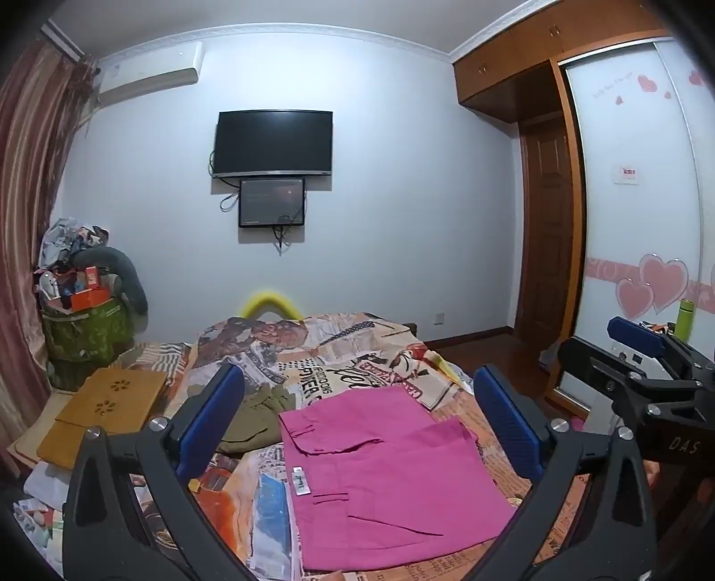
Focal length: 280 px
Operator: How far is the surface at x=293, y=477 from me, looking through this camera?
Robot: 0.328 m.
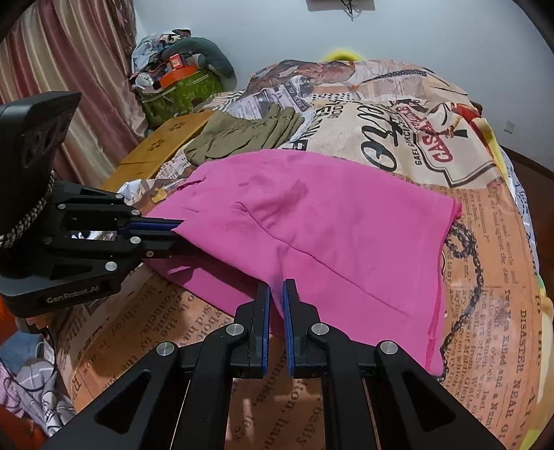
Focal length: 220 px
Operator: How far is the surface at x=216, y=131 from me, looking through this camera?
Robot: 0.518 m.
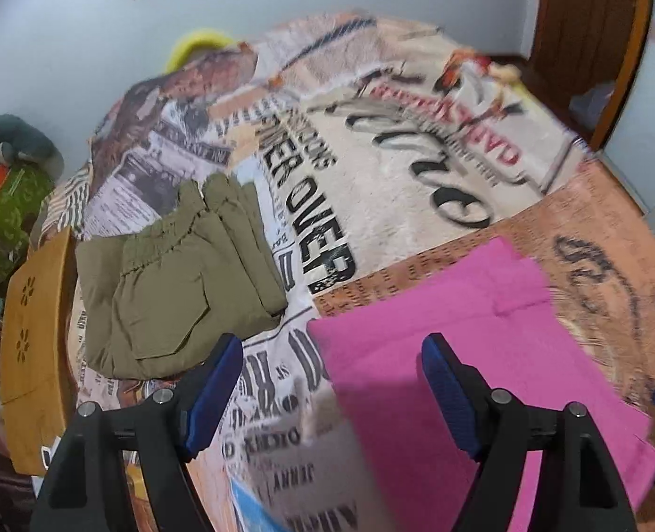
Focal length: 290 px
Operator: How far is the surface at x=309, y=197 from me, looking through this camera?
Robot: 0.266 m.
